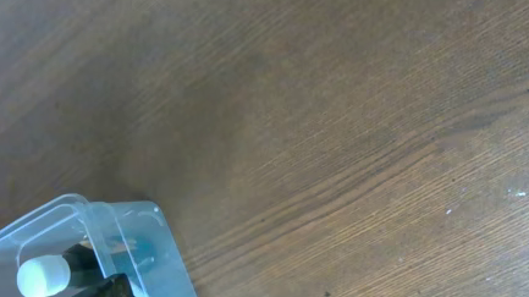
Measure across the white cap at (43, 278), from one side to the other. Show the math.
Physical size ~ 3.0 cm
Edges: (38, 256), (48, 296)
Apparent size = sqrt((48 - 38)**2 + (296 - 256)**2) = 41 px
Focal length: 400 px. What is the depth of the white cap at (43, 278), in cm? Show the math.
Distance from the camera = focal length * physical size / apparent size = 400 * 3.0 / 41 = 29.3 cm
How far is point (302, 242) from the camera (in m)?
0.358
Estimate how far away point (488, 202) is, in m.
0.317
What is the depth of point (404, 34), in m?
0.337
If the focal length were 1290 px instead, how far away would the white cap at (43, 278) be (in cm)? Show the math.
Distance from the camera = focal length * physical size / apparent size = 1290 * 3.0 / 41 = 94.4 cm
